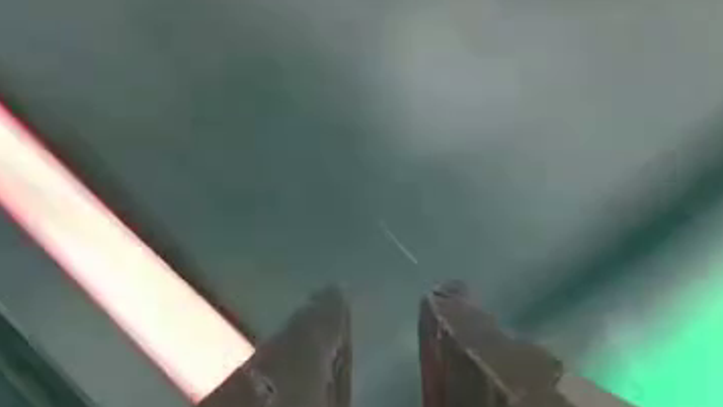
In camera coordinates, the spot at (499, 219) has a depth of 17 cm.
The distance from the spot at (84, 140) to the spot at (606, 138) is 13 cm.
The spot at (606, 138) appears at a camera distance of 18 cm.
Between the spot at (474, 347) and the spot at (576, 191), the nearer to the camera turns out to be the spot at (474, 347).
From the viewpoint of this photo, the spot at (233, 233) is 16 cm away.
